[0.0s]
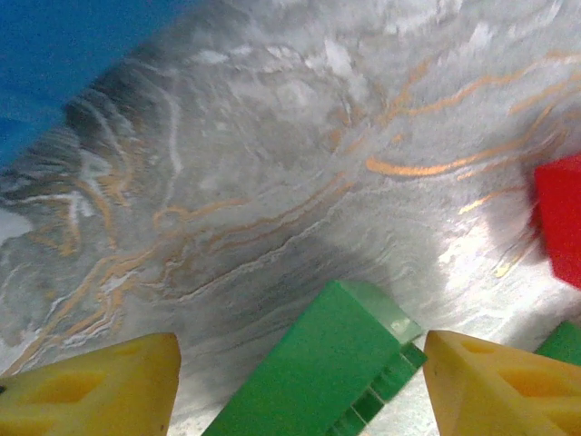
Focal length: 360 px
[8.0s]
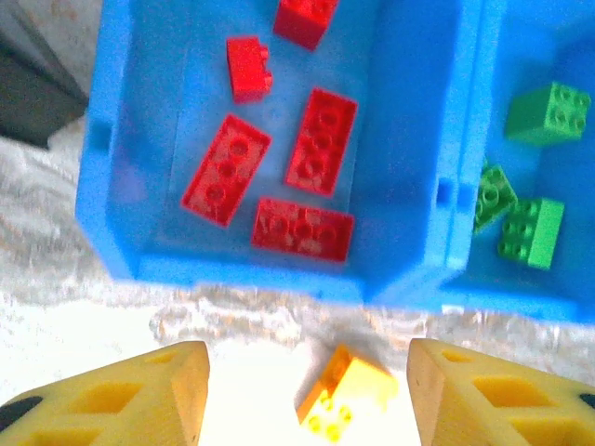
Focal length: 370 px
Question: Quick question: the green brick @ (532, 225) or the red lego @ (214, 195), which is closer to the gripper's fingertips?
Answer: The red lego

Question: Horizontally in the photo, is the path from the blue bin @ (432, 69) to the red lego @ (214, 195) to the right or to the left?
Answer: Left

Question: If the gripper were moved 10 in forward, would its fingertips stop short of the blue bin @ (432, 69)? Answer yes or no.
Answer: No

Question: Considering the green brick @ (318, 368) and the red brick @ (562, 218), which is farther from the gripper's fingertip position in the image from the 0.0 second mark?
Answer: The red brick

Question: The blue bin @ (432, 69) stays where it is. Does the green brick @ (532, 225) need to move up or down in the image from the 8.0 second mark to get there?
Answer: Up

